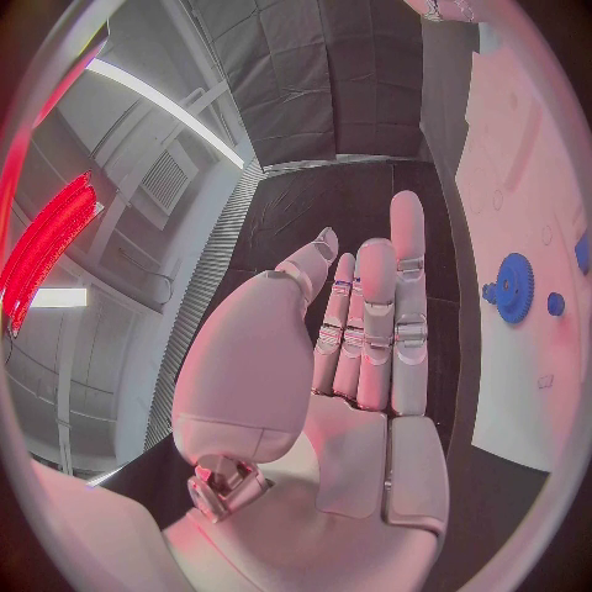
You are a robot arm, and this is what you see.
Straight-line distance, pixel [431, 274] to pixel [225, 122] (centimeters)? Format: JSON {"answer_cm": 295.0}
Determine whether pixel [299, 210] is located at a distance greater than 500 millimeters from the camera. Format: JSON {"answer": true}
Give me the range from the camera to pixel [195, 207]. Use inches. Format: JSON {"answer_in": 61.3}
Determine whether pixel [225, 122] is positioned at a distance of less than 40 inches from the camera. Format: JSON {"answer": false}
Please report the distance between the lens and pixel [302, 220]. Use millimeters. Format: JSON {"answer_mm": 1004}
